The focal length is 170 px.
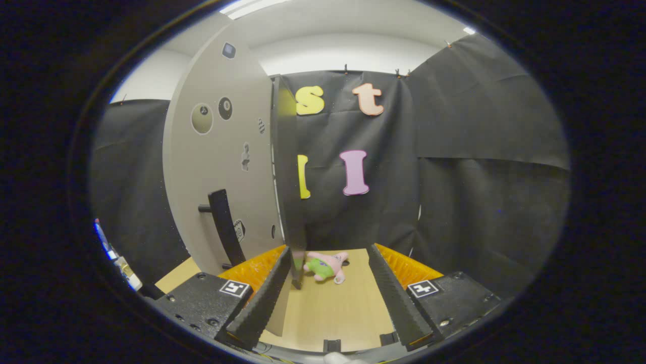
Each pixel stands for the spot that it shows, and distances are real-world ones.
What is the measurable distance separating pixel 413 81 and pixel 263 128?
0.986m

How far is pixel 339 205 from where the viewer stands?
0.963m

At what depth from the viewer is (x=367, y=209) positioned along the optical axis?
0.974 m

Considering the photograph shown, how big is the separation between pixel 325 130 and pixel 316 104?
19.5 centimetres

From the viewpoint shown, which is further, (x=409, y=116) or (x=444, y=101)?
(x=409, y=116)

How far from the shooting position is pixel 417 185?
894 millimetres

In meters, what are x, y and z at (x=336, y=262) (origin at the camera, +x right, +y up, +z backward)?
(0.039, -0.387, -0.687)

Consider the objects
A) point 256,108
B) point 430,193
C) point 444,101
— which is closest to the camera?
point 256,108

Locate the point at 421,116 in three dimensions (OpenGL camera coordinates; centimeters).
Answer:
(53.9, 47.8, -75.3)

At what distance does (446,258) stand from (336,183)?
0.811 m

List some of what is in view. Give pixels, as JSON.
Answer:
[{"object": "light wooden floor", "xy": [342, 313]}, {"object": "shoe cabinet door", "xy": [222, 167]}]

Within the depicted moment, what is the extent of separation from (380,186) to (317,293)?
740 millimetres

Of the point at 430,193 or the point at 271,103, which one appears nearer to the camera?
the point at 271,103

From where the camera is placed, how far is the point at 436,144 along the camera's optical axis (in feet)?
2.281

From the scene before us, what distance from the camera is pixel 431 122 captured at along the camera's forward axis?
68.8cm

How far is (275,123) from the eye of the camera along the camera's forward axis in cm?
41.8

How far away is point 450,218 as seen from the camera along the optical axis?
0.658m

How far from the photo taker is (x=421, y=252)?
34.18 inches
